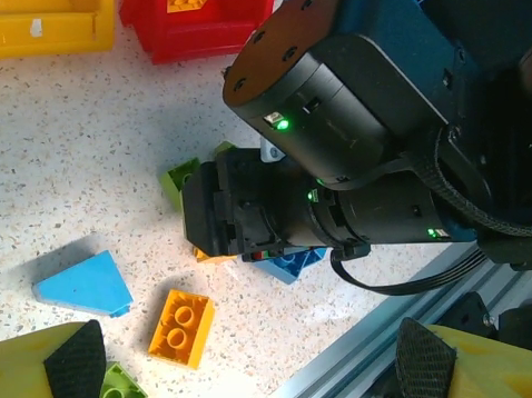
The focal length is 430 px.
(1) If the goal is to get the blue wedge at (x=84, y=285) nearer the photo's vertical midline, should I tap its right or left side?
1: right 2: left
Solution: 2
(2) Copying the photo's arrangement of the orange two-by-two brick at (x=181, y=327) and the blue wedge at (x=84, y=285) onto a shelf, which side would the orange two-by-two brick at (x=181, y=327) occupy, right or left?
1: right 2: left
Solution: 1
(3) To slide the orange two-by-two brick at (x=181, y=327) toward the centre of the photo, which side of it should you push on, left or right?
1: right 2: left
Solution: 2
